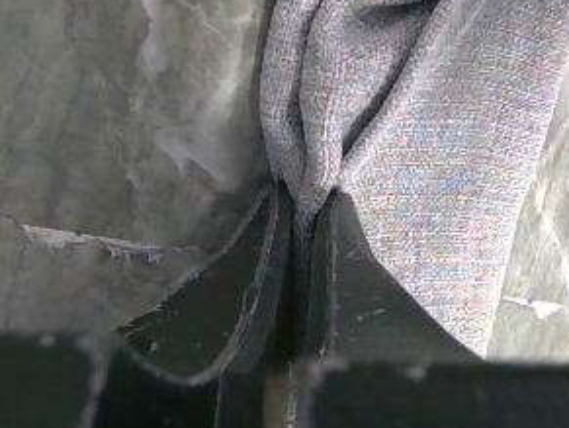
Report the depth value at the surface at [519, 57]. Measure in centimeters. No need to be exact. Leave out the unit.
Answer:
16
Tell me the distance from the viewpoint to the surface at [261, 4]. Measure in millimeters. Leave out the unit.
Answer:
132
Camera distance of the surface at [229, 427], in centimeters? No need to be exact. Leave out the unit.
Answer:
6
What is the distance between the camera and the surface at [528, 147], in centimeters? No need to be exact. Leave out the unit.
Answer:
17
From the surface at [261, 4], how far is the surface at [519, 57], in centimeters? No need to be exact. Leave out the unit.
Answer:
6
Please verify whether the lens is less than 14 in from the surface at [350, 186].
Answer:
Yes.
